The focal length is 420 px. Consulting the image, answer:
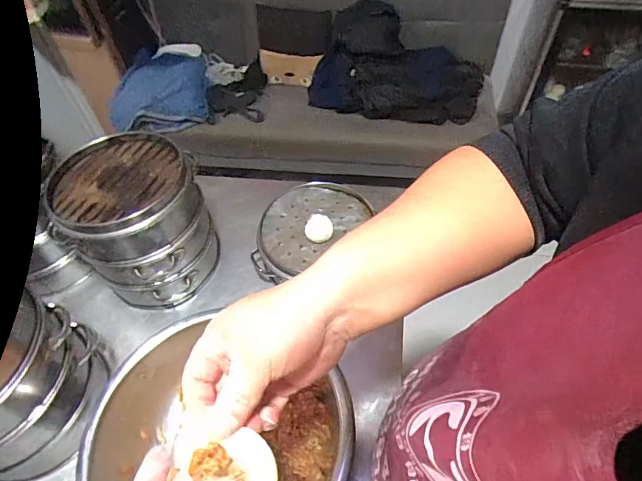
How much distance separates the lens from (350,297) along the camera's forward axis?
285 millimetres

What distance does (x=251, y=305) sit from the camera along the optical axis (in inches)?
11.24

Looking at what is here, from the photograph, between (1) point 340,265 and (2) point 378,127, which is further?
(2) point 378,127

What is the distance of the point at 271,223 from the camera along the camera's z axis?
68.5cm

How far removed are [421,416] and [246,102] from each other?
1.78 meters

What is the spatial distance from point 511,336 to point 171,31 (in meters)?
2.13

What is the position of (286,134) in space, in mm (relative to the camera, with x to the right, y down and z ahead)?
(-136, -419, 1675)

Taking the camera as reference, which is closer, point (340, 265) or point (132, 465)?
point (340, 265)

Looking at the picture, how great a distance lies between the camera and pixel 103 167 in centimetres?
62.7

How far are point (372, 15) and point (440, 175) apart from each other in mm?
1519

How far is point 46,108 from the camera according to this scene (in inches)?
38.17

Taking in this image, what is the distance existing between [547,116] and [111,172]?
56.6cm

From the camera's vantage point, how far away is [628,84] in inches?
9.57

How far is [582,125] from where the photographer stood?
0.903 ft

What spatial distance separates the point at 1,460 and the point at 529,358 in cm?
57.8

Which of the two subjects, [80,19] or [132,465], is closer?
[132,465]

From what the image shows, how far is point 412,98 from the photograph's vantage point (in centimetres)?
163.4

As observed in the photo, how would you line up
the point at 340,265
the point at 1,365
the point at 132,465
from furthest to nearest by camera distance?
the point at 132,465, the point at 1,365, the point at 340,265

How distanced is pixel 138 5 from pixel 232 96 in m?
0.54

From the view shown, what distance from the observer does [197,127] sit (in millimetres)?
1719

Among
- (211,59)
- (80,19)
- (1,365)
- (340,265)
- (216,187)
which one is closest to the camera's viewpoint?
(340,265)

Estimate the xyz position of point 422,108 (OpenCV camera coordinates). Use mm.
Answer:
(402, -522, 1678)

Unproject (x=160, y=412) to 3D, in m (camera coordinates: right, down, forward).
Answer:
(-0.209, 0.225, 0.552)
